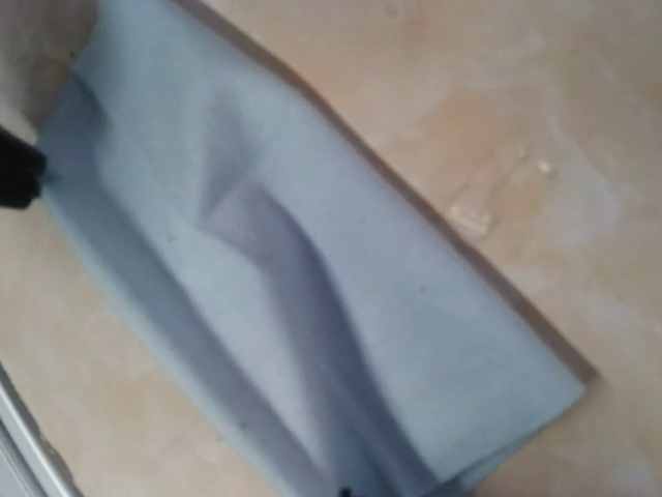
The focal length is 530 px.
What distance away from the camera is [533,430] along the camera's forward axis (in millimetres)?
86

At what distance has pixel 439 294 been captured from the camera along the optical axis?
0.10 m

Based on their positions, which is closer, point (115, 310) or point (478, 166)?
point (478, 166)

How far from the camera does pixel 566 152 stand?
0.270 feet

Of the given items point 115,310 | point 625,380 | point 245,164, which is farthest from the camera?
point 115,310

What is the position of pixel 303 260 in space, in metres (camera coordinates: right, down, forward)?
(-0.004, 0.002, 0.103)

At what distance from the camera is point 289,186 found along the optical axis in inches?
4.03

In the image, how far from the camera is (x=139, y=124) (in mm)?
120

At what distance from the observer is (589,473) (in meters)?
0.08

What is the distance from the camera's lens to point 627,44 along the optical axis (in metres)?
0.08

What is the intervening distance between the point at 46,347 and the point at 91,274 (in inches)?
1.28

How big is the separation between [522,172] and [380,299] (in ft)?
0.11

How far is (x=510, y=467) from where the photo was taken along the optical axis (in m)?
0.09

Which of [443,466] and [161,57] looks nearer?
[443,466]

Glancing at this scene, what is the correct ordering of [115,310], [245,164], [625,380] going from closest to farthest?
[625,380]
[245,164]
[115,310]

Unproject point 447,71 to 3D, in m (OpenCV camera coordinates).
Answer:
(0.021, -0.031, 0.089)

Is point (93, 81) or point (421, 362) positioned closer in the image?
point (421, 362)

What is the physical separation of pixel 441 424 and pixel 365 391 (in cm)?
1.6

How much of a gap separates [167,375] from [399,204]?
6.9 cm

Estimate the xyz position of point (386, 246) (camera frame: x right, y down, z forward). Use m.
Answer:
(0.011, 0.000, 0.098)

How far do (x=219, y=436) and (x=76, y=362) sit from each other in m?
0.05

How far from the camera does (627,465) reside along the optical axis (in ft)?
0.27
